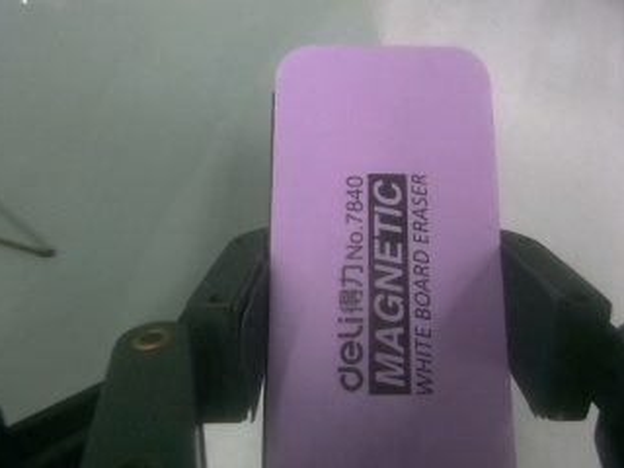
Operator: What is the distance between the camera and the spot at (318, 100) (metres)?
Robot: 0.092 metres
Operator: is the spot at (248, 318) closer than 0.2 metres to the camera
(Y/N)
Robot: Y
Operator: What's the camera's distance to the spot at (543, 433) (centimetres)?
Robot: 13.7 centimetres
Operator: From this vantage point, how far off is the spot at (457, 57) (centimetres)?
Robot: 9.3 centimetres
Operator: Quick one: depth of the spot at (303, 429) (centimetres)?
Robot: 8.1 centimetres
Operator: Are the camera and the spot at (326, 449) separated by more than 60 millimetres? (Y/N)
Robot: Y
